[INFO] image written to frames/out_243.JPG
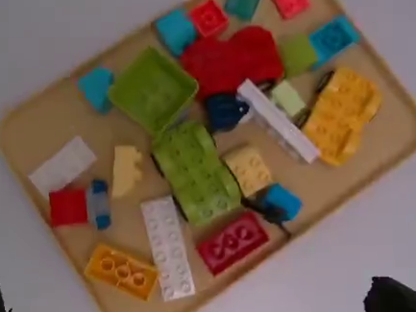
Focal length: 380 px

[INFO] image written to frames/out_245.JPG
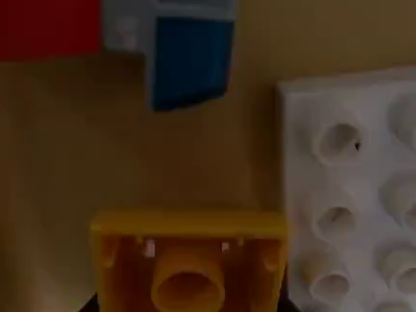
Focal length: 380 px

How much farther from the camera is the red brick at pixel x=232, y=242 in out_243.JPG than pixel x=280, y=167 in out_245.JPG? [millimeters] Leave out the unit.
283
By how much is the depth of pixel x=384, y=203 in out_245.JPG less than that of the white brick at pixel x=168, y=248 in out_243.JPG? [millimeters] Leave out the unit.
286
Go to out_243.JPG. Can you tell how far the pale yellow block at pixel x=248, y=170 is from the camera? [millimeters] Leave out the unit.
366
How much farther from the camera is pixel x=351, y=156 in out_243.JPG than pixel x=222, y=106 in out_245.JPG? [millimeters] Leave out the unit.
299
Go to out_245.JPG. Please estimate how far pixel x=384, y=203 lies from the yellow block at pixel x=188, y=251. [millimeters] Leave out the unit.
38
